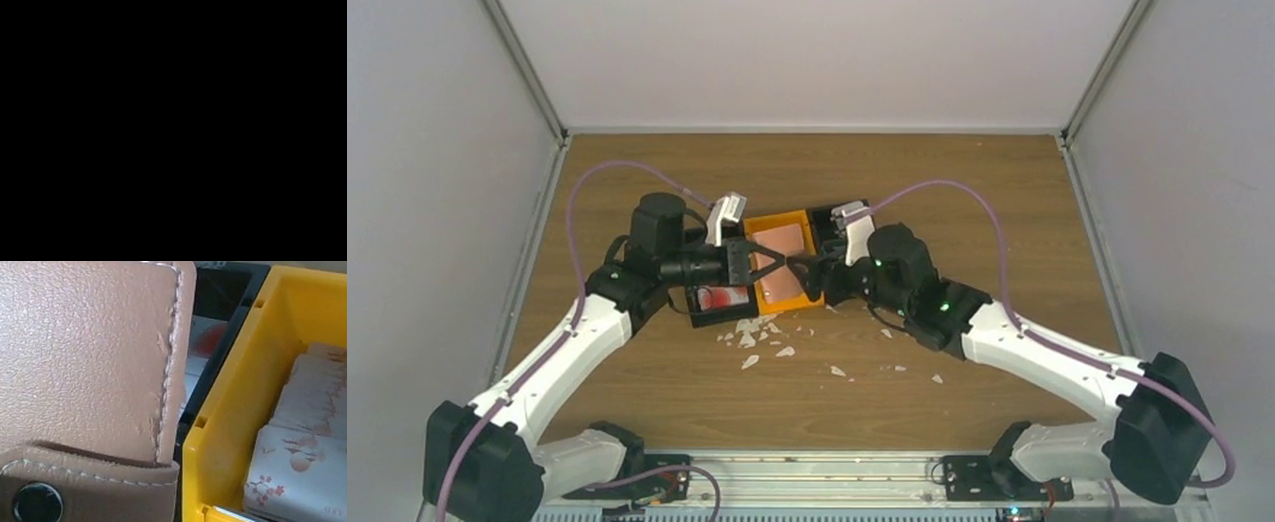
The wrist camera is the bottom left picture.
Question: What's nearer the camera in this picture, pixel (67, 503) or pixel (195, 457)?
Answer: Pixel (67, 503)

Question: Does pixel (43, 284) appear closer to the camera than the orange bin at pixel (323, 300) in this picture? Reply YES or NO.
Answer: YES

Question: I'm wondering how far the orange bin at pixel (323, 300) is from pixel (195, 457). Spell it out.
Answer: Thirteen centimetres

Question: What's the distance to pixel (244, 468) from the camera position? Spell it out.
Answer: Thirty-two centimetres

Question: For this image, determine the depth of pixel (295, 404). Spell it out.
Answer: Thirty-two centimetres

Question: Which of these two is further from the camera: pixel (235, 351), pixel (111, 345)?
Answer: Pixel (235, 351)

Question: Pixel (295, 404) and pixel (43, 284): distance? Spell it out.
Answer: Twenty-six centimetres

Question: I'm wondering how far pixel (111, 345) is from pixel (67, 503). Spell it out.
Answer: Three centimetres

